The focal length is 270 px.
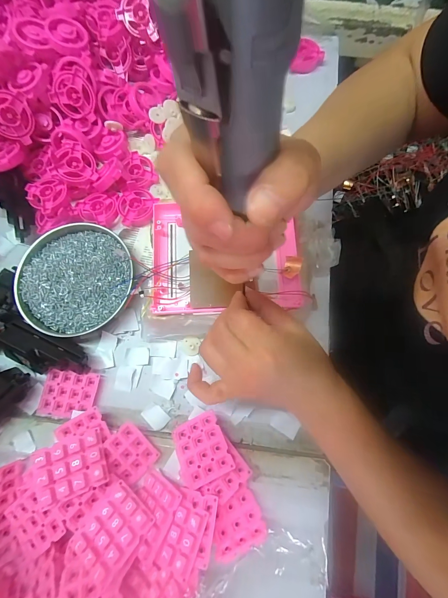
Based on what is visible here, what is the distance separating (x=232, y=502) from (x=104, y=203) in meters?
0.37

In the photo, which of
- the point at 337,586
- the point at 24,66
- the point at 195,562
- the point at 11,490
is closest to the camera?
the point at 195,562

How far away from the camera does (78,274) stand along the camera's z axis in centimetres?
32.1

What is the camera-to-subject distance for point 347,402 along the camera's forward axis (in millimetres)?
228

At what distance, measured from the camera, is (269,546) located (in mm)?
253

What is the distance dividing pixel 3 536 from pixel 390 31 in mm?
810

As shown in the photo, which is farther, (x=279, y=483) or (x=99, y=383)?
(x=99, y=383)

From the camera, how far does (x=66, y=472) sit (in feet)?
0.81

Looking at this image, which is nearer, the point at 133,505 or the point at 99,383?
the point at 133,505

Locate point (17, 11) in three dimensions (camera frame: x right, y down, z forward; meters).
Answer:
(-0.263, -0.366, 0.341)

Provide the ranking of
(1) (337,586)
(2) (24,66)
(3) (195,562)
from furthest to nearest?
(1) (337,586) → (2) (24,66) → (3) (195,562)

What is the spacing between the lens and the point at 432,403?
0.32 meters

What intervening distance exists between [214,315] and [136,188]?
0.664 ft

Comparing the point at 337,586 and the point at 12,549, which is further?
the point at 337,586

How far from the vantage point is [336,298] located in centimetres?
43.2

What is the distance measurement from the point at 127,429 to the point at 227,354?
0.489 feet

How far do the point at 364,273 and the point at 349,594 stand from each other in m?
1.01

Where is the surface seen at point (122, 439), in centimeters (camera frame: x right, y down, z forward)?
(-10.4, 14.4, 27.5)

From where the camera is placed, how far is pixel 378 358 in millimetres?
380

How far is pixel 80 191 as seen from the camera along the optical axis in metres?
0.35

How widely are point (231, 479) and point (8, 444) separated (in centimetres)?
24.2

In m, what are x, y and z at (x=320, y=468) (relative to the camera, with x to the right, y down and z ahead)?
(0.100, 0.175, 0.278)

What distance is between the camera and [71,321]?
12.36 inches
